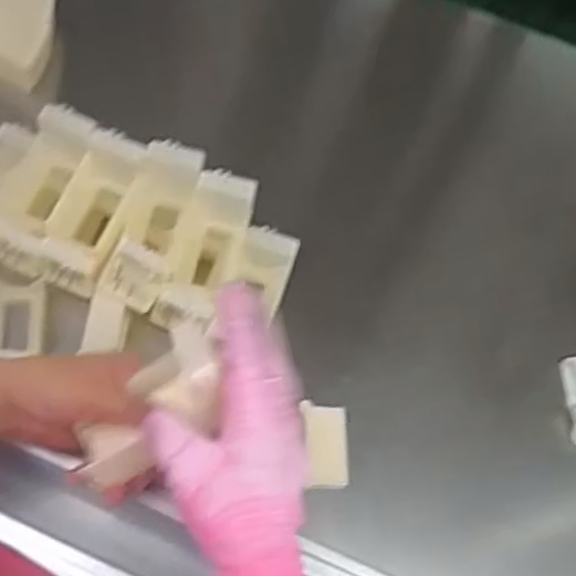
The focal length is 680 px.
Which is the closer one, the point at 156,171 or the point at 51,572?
the point at 51,572

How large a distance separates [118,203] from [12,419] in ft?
0.957

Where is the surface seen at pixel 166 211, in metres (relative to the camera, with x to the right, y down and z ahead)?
(-0.115, -0.067, 0.638)

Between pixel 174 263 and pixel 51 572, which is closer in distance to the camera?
pixel 51 572

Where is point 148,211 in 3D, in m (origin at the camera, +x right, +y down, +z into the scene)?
(-0.132, -0.068, 0.639)

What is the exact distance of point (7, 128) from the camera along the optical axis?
66.7 centimetres

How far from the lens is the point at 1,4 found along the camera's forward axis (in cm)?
75.0

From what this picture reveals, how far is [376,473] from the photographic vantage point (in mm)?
1113

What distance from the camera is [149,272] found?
57.9cm

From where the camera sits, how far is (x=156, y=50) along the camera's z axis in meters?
1.316

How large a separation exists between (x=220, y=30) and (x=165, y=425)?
1.100 m

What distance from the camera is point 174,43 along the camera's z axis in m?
1.311

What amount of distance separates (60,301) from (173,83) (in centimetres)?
87.8

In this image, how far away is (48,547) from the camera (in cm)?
42.4

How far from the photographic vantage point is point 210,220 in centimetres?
63.5

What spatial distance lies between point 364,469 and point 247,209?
650 millimetres

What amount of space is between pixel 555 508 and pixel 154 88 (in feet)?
3.465

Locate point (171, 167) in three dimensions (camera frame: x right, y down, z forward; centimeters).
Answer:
(-10.4, -10.1, 61.0)

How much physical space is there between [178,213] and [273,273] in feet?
0.338

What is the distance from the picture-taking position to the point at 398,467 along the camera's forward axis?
3.621 feet
